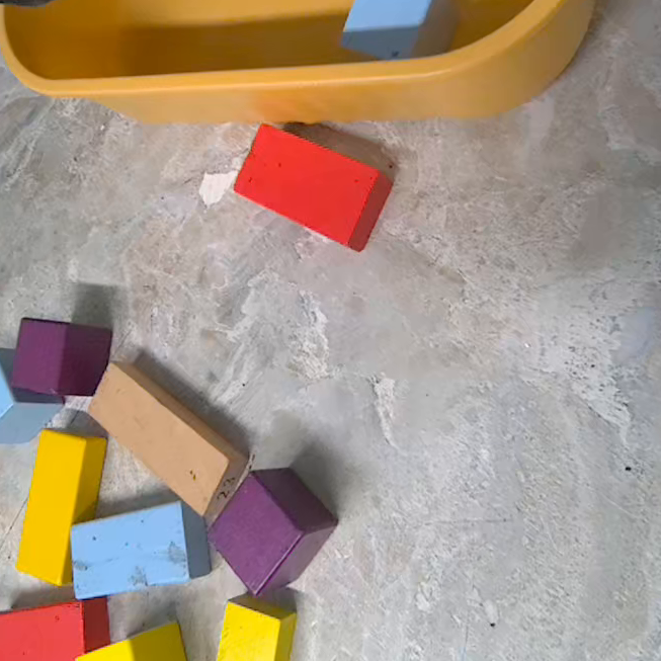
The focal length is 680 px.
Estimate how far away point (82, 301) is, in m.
0.330
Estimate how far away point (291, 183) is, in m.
0.274
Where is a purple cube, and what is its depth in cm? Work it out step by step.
Location: (272, 527)
Opposite edges: (228, 565), (311, 491)
Size in the image = √((311 − 228)² + (565 − 491)²) = 111 px
Physical size ≈ 3.8 cm
Depth = focal length × physical size ÷ size in the image = 680 × 3.8 ÷ 111 = 23.3 cm
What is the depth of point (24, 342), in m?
0.301
